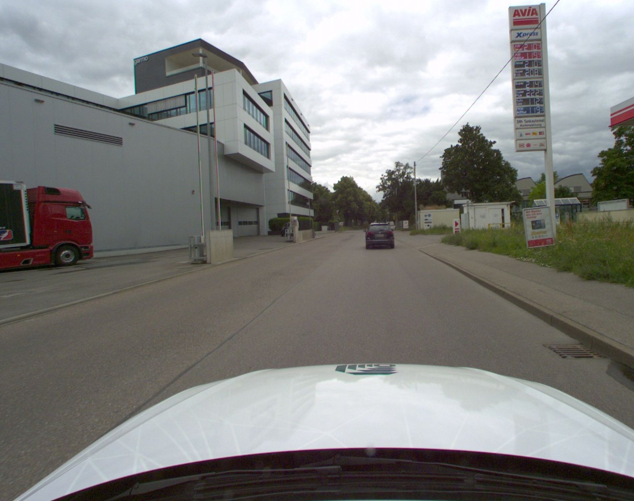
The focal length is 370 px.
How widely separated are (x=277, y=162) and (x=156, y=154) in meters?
26.9

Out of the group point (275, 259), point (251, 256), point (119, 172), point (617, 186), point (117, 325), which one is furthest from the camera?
point (617, 186)

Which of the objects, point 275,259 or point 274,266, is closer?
point 274,266

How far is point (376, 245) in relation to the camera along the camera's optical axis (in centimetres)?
2225

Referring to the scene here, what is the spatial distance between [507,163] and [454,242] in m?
35.7

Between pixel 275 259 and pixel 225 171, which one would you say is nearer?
pixel 275 259

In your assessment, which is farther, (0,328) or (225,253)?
(225,253)

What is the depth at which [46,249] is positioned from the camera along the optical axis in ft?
62.8

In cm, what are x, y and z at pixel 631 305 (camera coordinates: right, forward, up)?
(472, 506, -83)

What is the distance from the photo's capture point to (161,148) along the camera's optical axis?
29.1 metres

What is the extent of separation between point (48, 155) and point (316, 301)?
2234cm

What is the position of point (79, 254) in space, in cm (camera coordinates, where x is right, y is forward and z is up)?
(-1193, 2047, -13)

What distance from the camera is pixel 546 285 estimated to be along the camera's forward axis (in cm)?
708

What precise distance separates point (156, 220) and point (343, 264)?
19367 mm

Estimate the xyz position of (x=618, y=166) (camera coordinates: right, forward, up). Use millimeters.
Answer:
(41215, 45057, 11183)

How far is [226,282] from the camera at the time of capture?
429 inches

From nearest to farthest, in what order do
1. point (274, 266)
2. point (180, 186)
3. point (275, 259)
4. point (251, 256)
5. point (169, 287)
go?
point (169, 287) < point (274, 266) < point (275, 259) < point (251, 256) < point (180, 186)

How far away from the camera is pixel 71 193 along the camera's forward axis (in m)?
20.0

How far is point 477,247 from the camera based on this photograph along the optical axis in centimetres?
1608

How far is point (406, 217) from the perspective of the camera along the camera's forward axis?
75.0m

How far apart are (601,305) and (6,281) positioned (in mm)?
18234

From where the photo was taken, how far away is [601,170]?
45.8m

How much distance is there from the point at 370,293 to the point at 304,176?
6356cm
